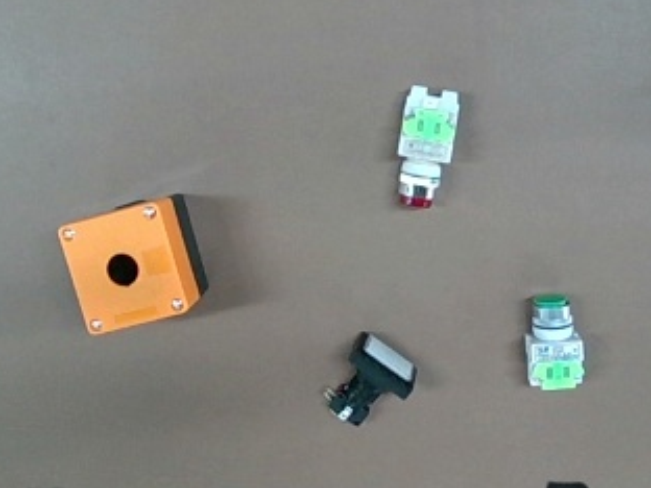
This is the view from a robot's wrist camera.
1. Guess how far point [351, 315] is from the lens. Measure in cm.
60.5 cm
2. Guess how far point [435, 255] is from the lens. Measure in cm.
59.1 cm
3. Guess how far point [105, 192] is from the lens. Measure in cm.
60.4 cm
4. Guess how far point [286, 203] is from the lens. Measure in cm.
59.4 cm
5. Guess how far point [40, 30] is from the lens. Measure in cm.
58.7 cm
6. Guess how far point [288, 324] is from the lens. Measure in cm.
61.0 cm
